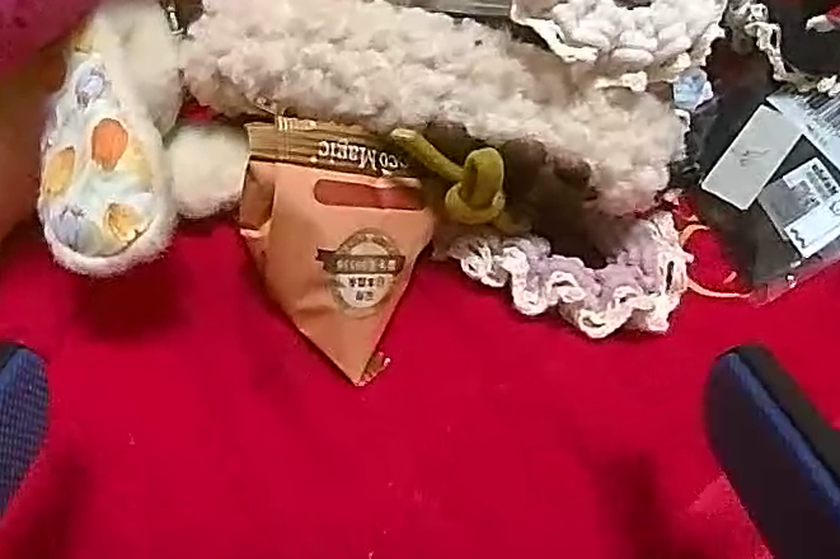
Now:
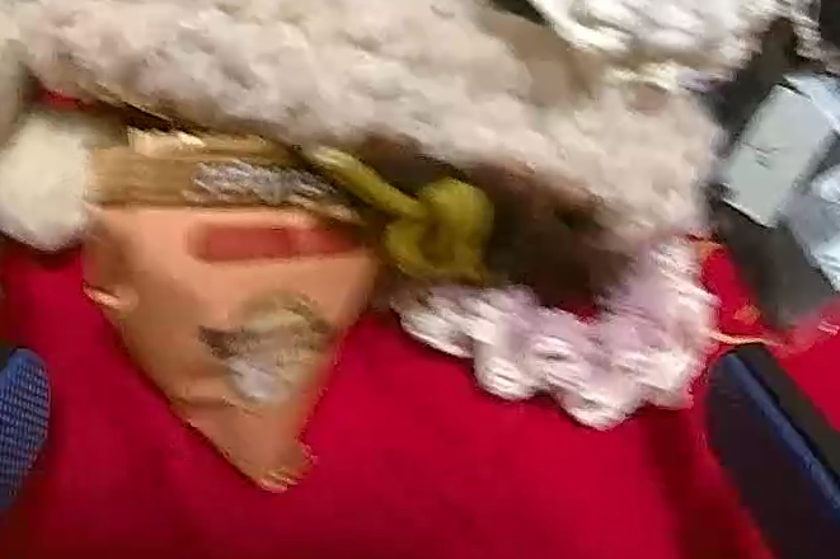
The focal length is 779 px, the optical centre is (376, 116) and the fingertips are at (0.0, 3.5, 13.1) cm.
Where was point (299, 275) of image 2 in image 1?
[384, 220]
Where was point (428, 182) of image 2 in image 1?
[470, 152]
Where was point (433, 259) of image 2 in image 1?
[474, 207]
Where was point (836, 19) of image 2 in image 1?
[801, 48]
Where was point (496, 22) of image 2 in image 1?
[516, 49]
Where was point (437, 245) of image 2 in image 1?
[476, 195]
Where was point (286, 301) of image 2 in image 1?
[375, 237]
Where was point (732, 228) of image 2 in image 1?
[720, 216]
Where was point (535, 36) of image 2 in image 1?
[542, 56]
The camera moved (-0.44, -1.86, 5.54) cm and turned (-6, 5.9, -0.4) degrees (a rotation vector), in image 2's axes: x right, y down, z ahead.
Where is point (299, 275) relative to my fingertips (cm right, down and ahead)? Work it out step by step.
Match in image 1: (384, 220)
Lens distortion: small
Without the rotation = (384, 220) rotated by (6, -5.9, 0.4) degrees = (303, 138)
Shift in y = 138 - 275 = -137 px
Pixels from centre = 138 - 116 = 22 px
Depth = (focal length · move down - pixels from centre · move ahead) / shift = (779 · (-1.86) - 22 · 5.54) / (-137) = (-1448.94 - 121.88) / (-137) = -1570.82 / (-137) = 11.5 cm
Right of the camera = (x - centre x) · depth / focal length = (299 - 376) · 11.5 / 779 = -1.1 cm
Down from the camera = (y - centre y) · depth / focal length = (275 - 116) · 11.5 / 779 = 2.3 cm
Offset = (right, down, depth) - fingertips = (-1.1, 2.3, 11.5) - (0.0, 3.5, 13.1) = (-1.1, -1.2, -1.6) cm
Between the fingers? maybe
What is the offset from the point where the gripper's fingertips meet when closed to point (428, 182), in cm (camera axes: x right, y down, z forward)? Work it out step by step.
Match in image 1: (470, 152)
Lens distortion: small
Without the rotation = (470, 152) rotated by (6, -5.9, 0.4) degrees = (389, 71)
Shift in y = 71 - 182 = -111 px
Pixels from centre = 71 - 116 = -45 px
Depth = (focal length · move down - pixels from centre · move ahead) / shift = (779 · (-1.86) - (-45) · 5.54) / (-111) = (-1448.94 - (-249.3)) / (-111) = -1199.64 / (-111) = 10.8 cm
Right of the camera = (x - centre x) · depth / focal length = (428 - 376) · 10.8 / 779 = 0.7 cm
Down from the camera = (y - centre y) · depth / focal length = (182 - 116) · 10.8 / 779 = 0.9 cm
Offset = (right, down, depth) - fingertips = (0.7, 0.9, 10.8) - (0.0, 3.5, 13.1) = (0.7, -2.6, -2.3) cm
Between the fingers? no
